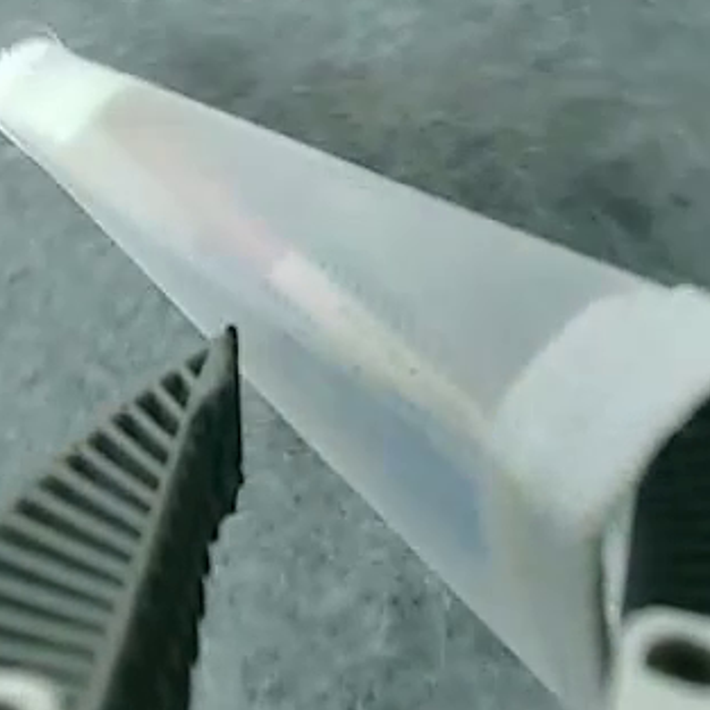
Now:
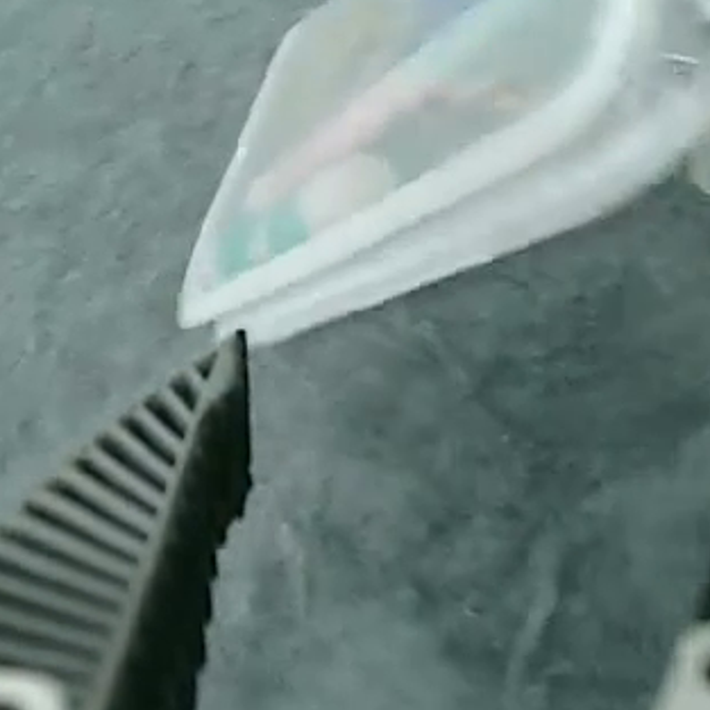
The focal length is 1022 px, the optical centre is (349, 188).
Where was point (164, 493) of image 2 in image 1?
on the gripper
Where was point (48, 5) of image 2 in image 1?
out of view
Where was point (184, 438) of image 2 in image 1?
on the gripper
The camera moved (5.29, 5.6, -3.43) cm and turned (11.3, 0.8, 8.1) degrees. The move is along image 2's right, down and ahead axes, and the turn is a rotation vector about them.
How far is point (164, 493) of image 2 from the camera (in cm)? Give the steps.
Match in image 1: it moves with the camera, so can't triangulate
Estimated depth ≈ 9.7 cm
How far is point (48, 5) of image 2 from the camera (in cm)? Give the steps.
Match in image 1: out of view, so can't triangulate
Estimated depth ≈ 48.1 cm
